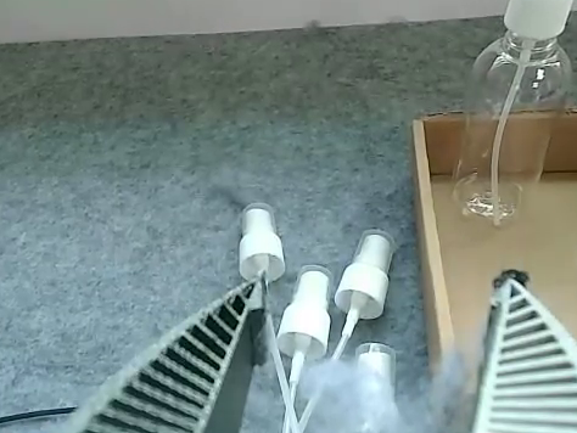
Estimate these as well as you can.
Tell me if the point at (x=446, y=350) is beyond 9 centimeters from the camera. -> Yes
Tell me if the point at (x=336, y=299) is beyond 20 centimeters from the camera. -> Yes
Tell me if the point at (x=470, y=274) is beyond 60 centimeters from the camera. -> No
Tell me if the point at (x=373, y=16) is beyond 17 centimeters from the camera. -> Yes
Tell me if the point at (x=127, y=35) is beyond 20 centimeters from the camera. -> Yes
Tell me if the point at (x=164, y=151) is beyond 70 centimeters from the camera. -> No
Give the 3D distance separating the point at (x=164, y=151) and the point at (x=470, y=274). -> 20.1 centimeters
